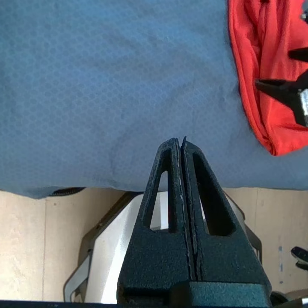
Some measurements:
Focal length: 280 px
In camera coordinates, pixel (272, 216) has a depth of 1107 millimetres.
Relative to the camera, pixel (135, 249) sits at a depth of 76 millimetres.
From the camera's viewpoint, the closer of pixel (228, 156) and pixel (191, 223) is pixel (191, 223).
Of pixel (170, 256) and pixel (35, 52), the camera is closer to pixel (170, 256).
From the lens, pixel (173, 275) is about 70 millimetres away.
